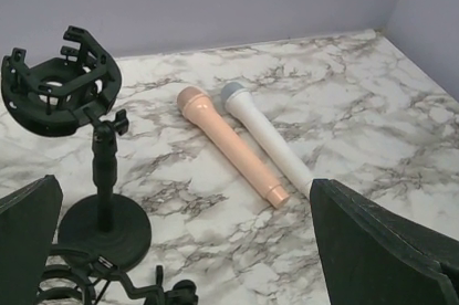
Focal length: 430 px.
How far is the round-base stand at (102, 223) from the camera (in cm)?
51.2
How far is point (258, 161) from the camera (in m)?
0.606
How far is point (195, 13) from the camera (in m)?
0.777
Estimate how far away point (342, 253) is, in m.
0.117
